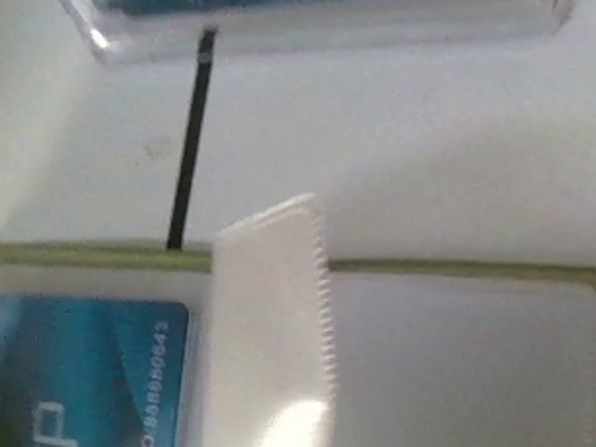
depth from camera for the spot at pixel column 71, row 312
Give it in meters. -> 0.16 meters.
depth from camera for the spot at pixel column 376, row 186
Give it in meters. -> 0.15 meters.
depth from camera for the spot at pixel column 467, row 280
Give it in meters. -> 0.13 meters.
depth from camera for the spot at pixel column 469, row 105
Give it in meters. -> 0.15 meters.
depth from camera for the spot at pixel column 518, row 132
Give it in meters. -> 0.14 meters.
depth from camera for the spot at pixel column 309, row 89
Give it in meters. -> 0.16 meters.
